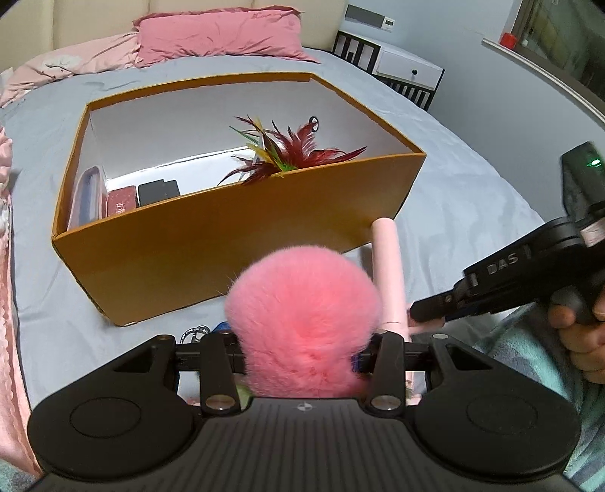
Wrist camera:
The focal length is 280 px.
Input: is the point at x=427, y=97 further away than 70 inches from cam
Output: No.
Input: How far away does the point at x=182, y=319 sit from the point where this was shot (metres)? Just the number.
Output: 0.219
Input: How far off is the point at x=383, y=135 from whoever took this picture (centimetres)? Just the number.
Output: 27.5
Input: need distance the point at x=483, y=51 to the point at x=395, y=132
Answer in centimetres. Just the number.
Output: 152.7
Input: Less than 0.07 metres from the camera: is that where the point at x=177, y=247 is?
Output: No.
